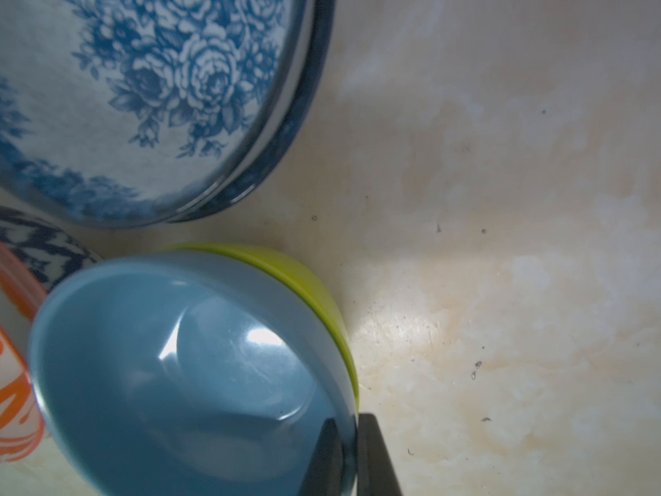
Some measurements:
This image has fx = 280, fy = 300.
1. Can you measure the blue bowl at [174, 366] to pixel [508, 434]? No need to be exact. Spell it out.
eighteen centimetres
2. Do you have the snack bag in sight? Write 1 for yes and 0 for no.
0
